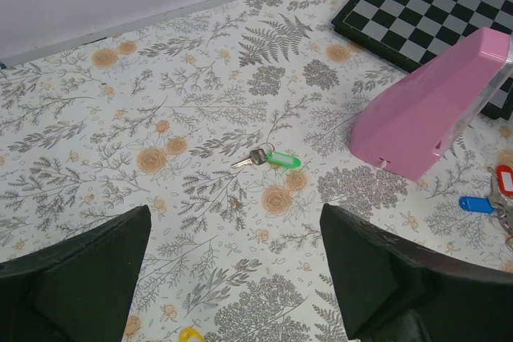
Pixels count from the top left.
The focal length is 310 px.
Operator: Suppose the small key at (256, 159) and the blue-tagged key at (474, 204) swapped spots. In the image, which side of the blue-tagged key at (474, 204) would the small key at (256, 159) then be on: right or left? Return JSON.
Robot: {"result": "right"}
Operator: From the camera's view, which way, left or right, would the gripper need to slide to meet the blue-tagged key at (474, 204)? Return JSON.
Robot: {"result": "right"}
